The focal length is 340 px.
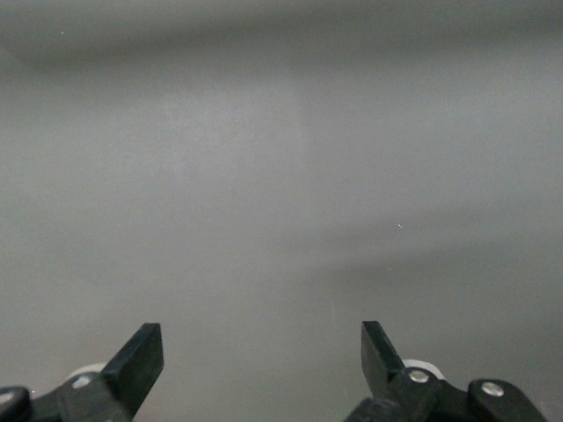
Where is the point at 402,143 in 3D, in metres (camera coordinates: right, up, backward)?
(0.196, 0.118, -0.563)

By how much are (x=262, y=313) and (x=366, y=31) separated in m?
0.501

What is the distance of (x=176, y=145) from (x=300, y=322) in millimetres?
371

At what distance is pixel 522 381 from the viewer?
62.4 cm

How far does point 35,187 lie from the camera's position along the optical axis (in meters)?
0.568

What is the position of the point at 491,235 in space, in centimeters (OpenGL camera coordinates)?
(35.8, -3.5, -58.5)

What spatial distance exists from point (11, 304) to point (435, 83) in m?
0.818

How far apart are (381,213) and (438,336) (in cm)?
25.1

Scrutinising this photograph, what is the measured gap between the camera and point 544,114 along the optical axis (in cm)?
55.8

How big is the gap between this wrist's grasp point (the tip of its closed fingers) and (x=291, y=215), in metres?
0.419

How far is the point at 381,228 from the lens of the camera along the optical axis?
0.582m

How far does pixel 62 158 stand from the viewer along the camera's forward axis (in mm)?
562

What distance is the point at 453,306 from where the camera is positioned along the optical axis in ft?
1.977

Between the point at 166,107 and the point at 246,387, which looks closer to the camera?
the point at 166,107

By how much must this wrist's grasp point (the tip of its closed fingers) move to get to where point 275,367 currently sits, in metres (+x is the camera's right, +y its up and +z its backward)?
(-0.005, -0.216, -0.453)

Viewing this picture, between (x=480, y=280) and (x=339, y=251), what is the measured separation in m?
0.257

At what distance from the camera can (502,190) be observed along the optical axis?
574 millimetres

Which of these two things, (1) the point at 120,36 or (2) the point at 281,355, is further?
(2) the point at 281,355

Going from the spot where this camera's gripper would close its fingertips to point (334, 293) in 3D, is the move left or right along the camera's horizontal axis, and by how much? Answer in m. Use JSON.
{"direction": "right", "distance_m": 0.099}

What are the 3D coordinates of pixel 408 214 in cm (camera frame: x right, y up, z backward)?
(21.1, 0.1, -57.9)

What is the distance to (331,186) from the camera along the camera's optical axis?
57.1 centimetres

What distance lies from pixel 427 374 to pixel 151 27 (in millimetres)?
609

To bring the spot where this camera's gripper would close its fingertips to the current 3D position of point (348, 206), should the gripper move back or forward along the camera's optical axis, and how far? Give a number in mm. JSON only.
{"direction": "forward", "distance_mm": 412}

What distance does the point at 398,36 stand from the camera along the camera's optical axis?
541mm

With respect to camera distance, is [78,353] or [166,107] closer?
[166,107]
